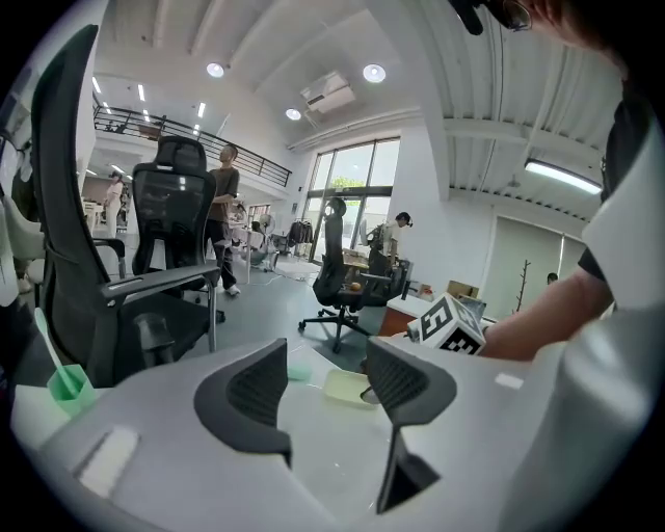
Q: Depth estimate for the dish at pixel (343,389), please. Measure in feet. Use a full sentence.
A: The dish at pixel (343,389) lies at roughly 0.9 feet from the camera.
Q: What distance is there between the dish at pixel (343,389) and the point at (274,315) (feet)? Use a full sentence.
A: The direct distance between the dish at pixel (343,389) and the point at (274,315) works out to 4.4 feet.
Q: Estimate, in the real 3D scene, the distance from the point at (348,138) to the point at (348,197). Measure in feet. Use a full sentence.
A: The actual distance between the point at (348,138) and the point at (348,197) is close to 7.1 feet.
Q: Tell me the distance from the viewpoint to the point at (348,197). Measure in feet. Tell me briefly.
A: The depth at the point at (348,197) is 15.7 feet.
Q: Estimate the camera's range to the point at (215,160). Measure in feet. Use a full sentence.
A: Along the camera's viewing axis, the point at (215,160) is 12.5 feet out.
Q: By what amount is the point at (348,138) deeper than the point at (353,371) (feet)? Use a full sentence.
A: The distance from the camera to the point at (348,138) exceeds that to the point at (353,371) by 11.4 feet.
